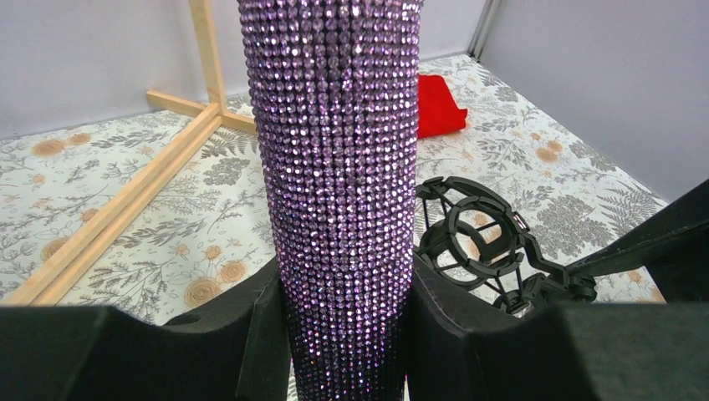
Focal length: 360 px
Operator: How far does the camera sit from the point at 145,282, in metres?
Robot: 0.41 metres
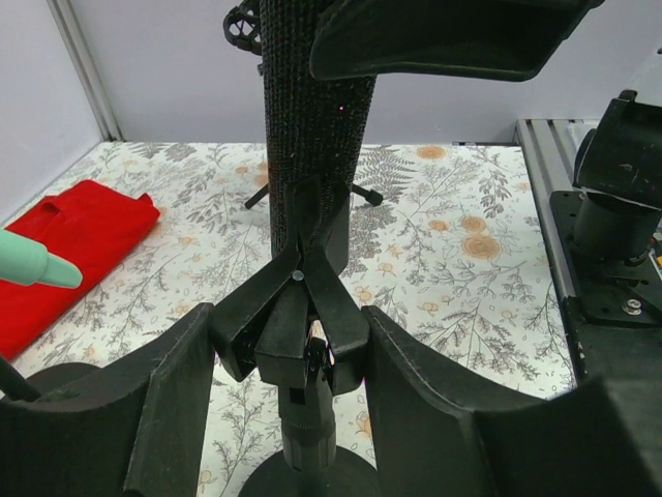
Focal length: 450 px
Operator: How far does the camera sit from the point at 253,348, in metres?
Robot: 0.13 metres
